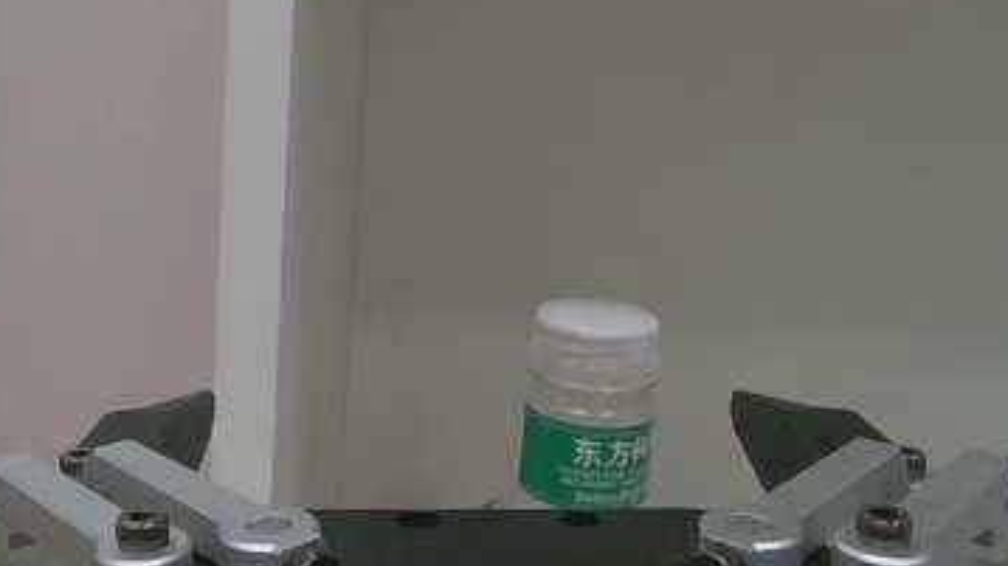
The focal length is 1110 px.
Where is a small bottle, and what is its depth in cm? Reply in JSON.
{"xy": [592, 370], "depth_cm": 32.9}
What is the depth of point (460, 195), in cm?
54.7
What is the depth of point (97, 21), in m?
0.551
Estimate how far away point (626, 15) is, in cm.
53.3
